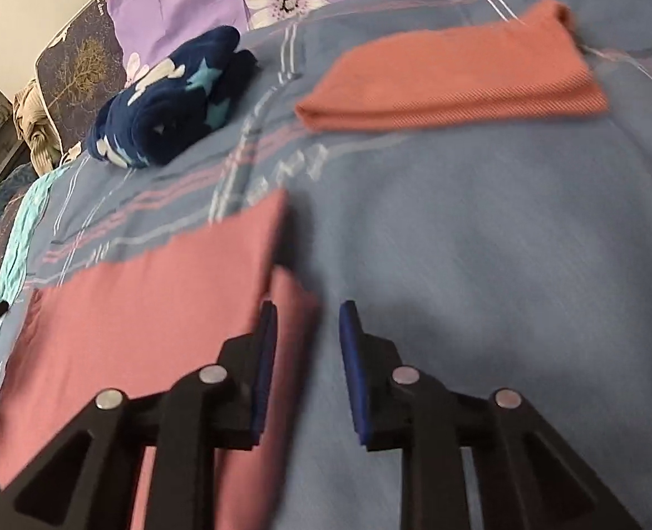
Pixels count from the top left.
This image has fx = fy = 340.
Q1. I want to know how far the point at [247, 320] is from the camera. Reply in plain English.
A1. Along the camera's viewing axis, the point at [247, 320] is 15.5 centimetres out.

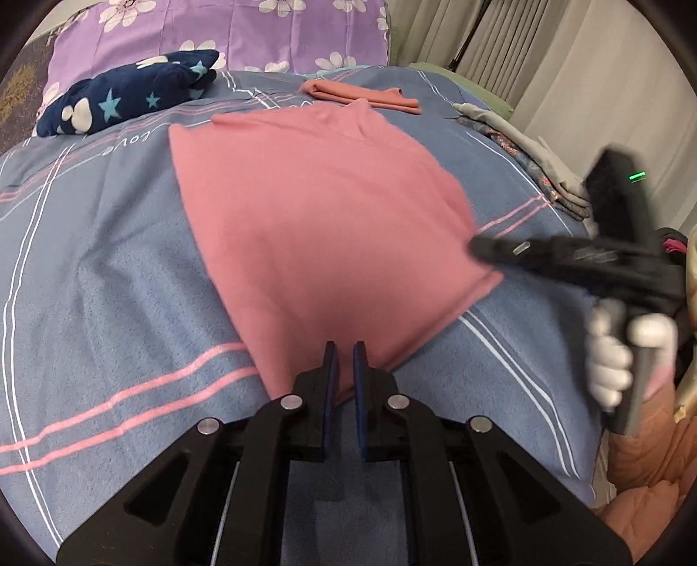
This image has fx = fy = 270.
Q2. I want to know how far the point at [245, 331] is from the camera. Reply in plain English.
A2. Along the camera's viewing axis, the point at [245, 331] is 11.2 centimetres out.

